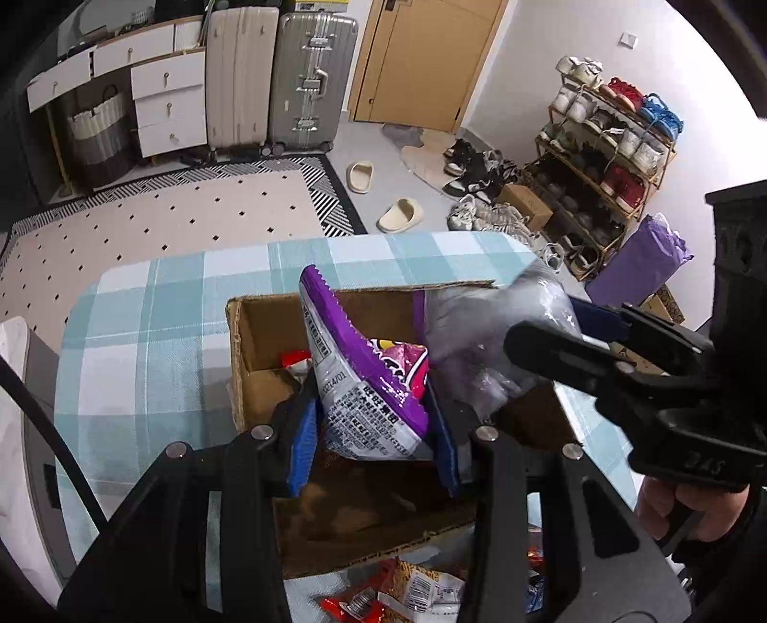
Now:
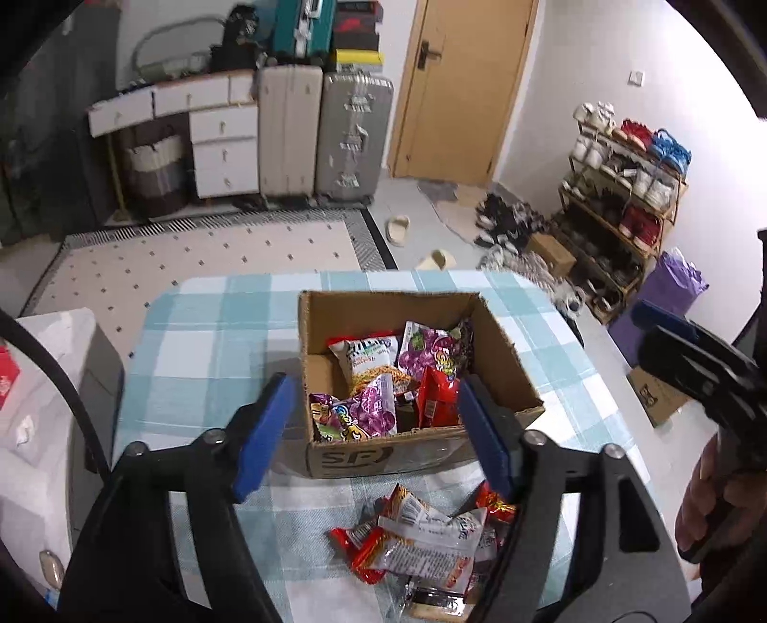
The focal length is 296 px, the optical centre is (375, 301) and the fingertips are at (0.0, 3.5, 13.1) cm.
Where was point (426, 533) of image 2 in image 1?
[439, 616]
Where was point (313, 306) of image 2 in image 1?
[250, 316]
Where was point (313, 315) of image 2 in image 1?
[252, 327]
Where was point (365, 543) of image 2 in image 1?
[365, 616]
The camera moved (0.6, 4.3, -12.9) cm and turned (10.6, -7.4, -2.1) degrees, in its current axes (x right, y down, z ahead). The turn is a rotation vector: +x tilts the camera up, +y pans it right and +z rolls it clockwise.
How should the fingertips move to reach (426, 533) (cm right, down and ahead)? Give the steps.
In image 1: (439, 616)
Lens distortion: too large to triangulate
Depth by eye ≈ 20.0 cm
Right of the camera ≈ 4.6 cm
Down from the camera ≈ 20.7 cm
From the fingertips = (right, down, depth) − fingertips = (4.6, 20.7, 20.0) − (0.0, 3.5, 13.1) = (4.6, 17.2, 6.9) cm
Between the fingers? no
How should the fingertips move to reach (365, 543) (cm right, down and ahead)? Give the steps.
In image 1: (365, 616)
Lens distortion: too large to triangulate
Depth by eye ≈ 21.3 cm
Right of the camera ≈ -0.9 cm
Down from the camera ≈ 23.3 cm
From the fingertips = (right, down, depth) − fingertips = (-0.9, 23.3, 21.3) − (0.0, 3.5, 13.1) = (-0.9, 19.8, 8.2) cm
Between the fingers? no
